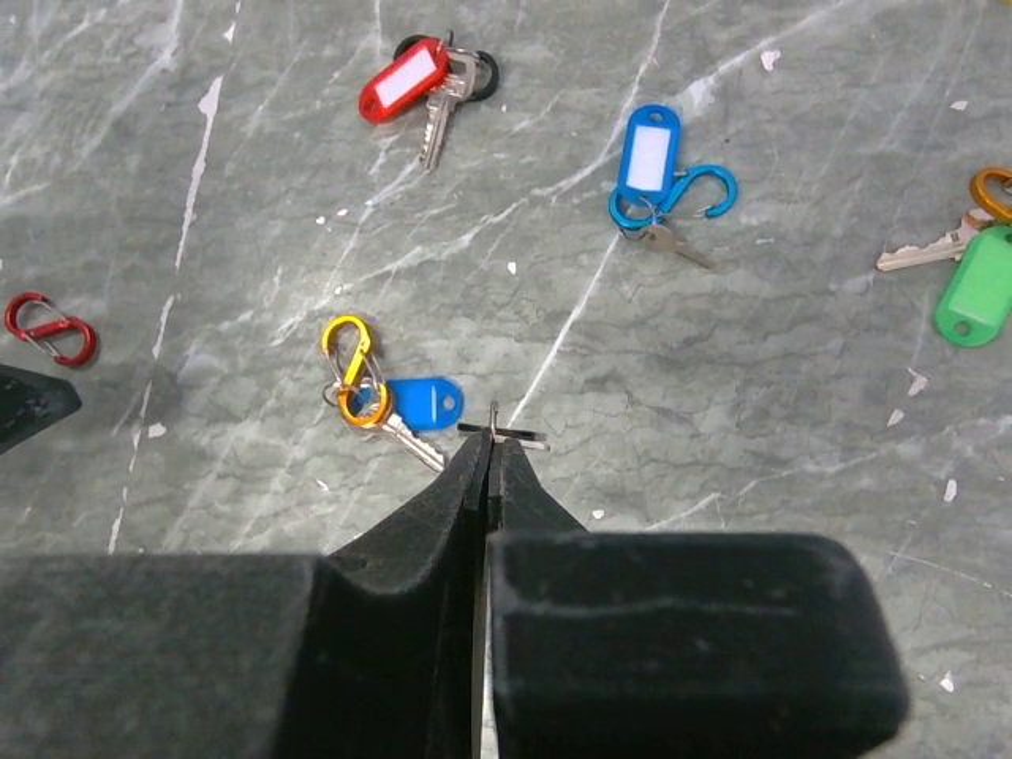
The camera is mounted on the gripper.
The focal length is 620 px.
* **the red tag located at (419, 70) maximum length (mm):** 48
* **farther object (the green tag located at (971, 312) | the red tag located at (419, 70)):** red tag
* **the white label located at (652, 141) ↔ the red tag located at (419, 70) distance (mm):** 108
